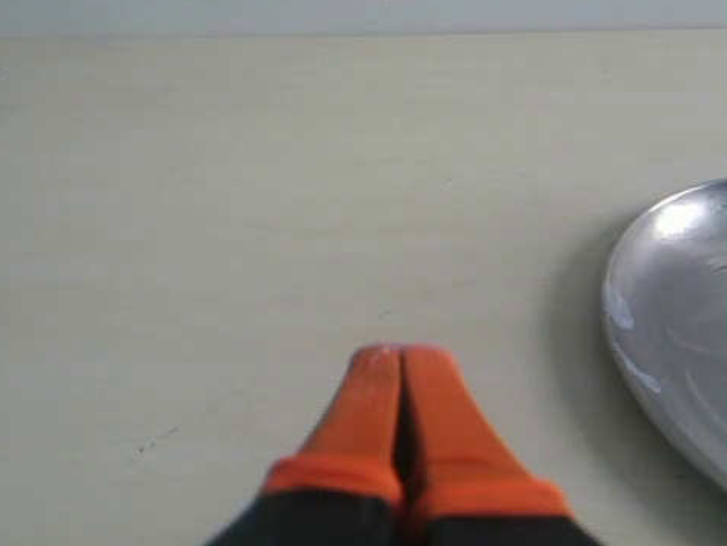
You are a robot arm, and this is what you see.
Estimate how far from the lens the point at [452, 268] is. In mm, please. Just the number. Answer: 407
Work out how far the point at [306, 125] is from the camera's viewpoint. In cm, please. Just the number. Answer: 53.6
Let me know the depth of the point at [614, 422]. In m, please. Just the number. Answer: 0.326
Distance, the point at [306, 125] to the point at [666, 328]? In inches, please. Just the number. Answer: 11.3
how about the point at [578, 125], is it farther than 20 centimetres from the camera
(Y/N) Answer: Y
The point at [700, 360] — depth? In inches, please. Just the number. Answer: 13.6
